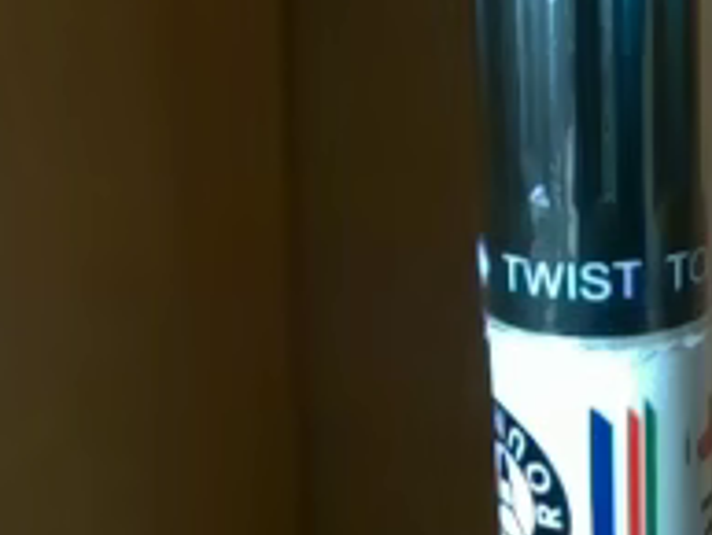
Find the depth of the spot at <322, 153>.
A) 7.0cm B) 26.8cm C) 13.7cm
C
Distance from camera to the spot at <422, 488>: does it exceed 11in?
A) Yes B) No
B
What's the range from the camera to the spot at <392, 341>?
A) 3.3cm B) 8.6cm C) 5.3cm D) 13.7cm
D
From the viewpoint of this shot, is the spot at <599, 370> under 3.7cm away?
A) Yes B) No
B
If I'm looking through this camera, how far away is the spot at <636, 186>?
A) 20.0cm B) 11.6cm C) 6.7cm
C
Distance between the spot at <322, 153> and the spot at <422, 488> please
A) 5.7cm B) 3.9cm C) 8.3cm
B
